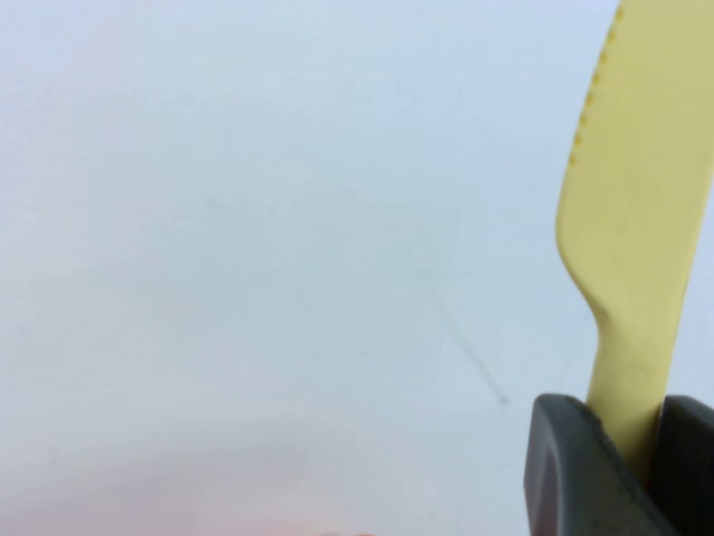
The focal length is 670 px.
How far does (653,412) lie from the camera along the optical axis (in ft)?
0.39

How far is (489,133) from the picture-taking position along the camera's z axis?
0.993ft

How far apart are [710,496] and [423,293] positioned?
8.59 inches

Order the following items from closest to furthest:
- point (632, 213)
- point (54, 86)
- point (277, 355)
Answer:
1. point (632, 213)
2. point (54, 86)
3. point (277, 355)

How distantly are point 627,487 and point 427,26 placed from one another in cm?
24.2

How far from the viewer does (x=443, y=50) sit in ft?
0.95

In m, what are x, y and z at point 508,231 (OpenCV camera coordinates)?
(0.073, -0.021, 0.315)

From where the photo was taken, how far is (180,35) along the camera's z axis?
0.841 ft

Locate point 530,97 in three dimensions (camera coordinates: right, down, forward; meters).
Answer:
(0.080, -0.081, 0.304)

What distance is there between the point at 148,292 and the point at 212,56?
0.10 meters

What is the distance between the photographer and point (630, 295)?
0.12 metres

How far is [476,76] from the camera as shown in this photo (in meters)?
0.30

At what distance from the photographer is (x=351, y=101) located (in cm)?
28.4

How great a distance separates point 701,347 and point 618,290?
0.28 m

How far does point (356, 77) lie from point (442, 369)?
0.14 m

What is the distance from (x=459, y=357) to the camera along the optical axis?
32.6 cm

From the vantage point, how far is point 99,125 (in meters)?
0.26

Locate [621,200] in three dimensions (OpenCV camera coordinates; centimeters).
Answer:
(4.6, -1.3, 11.6)

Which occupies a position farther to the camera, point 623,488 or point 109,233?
point 109,233

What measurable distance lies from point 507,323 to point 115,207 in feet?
0.61

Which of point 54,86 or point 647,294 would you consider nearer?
point 647,294

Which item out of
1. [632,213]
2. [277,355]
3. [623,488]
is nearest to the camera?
[623,488]

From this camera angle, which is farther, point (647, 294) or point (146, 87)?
point (146, 87)
